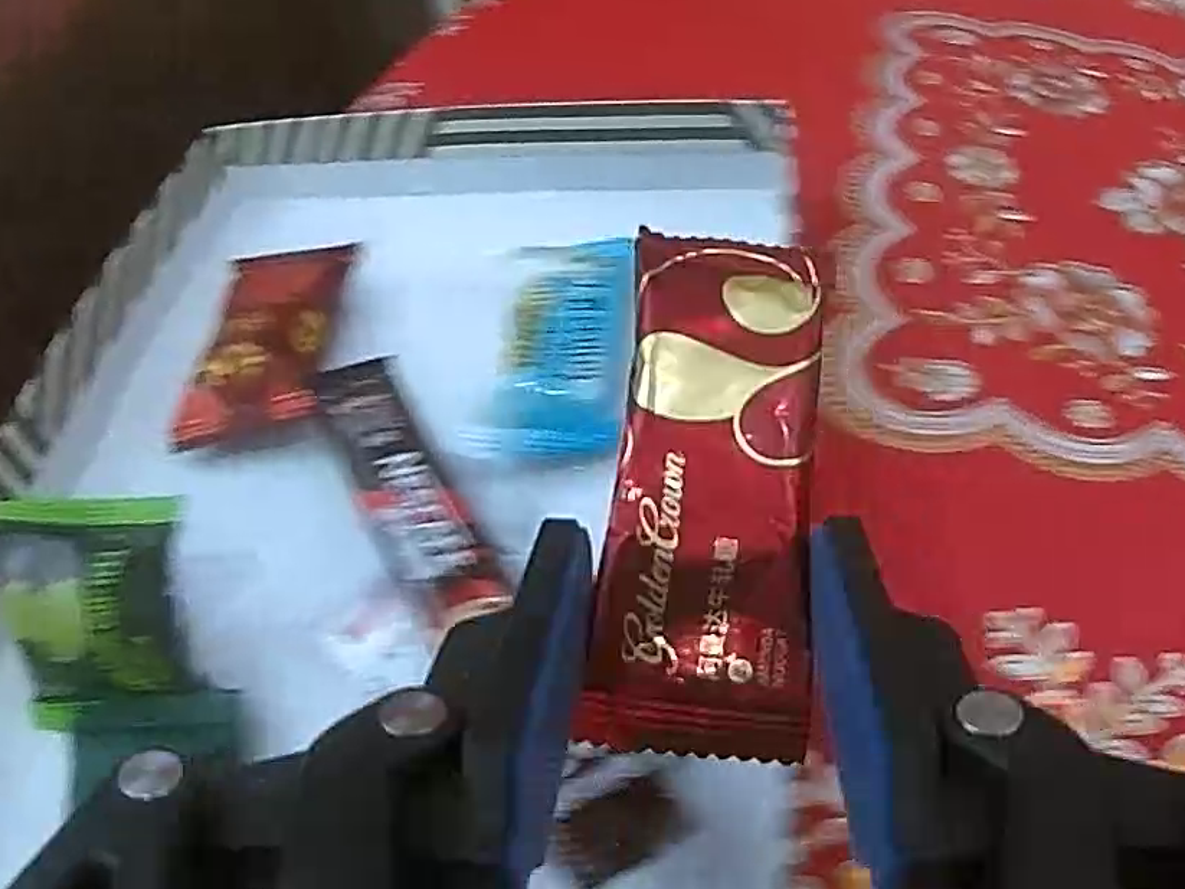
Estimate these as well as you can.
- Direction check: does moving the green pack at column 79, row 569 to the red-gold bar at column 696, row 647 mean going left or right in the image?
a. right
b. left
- a. right
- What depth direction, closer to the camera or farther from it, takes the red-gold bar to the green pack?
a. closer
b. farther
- b. farther
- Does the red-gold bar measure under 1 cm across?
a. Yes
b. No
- b. No
